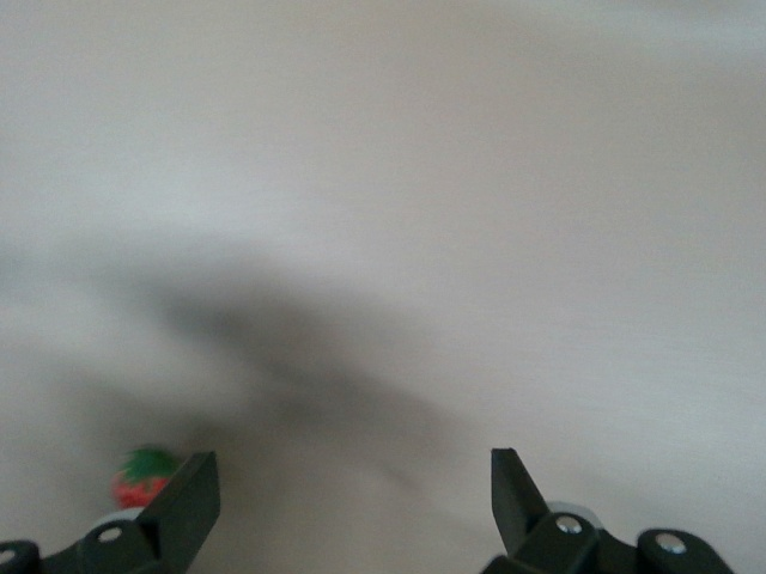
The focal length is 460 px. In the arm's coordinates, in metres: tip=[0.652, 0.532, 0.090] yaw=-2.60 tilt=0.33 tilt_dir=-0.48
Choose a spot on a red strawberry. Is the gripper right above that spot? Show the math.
Red strawberry: pixel (150, 466)
Going straight down, the gripper lands at: (391, 426)
Offset right in the image ≈ -0.131 m
Offset up in the image ≈ -0.022 m
Image right, in the arm's axes = (cos(yaw), sin(yaw)) = (cos(-2.60), sin(-2.60)) = (-0.857, -0.516)
Image up, in the arm's axes = (-sin(yaw), cos(yaw)) = (0.516, -0.857)
Move = offset right × image right + offset up × image up = -0.131 × (-0.857, -0.516) + (-0.022) × (0.516, -0.857) = (0.101, 0.086) m
Goal = tip + move = (0.652, 0.532) + (0.101, 0.086) = (0.753, 0.618) m
Length of the move = √(0.101² + 0.086²) = 0.133 m
Lined up (within 0.02 m)? 0.133 ≥ 0.02, so no
